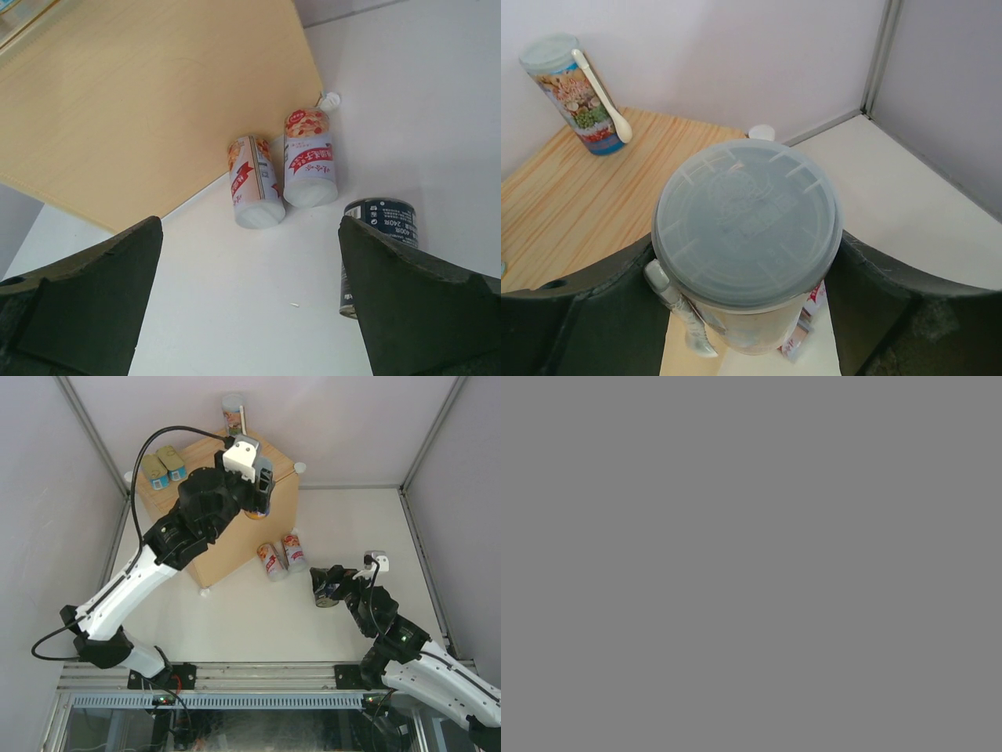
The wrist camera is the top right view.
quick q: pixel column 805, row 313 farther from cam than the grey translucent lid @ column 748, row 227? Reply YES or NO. YES.
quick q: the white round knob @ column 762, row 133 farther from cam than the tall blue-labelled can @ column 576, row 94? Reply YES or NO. YES.
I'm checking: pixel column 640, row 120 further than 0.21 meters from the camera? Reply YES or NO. YES.
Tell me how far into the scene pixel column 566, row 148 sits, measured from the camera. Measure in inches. Approximately 17.0 inches.
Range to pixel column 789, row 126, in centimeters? Approximately 82.6 centimeters.
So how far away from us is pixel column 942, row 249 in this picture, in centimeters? Approximately 62.0 centimeters.
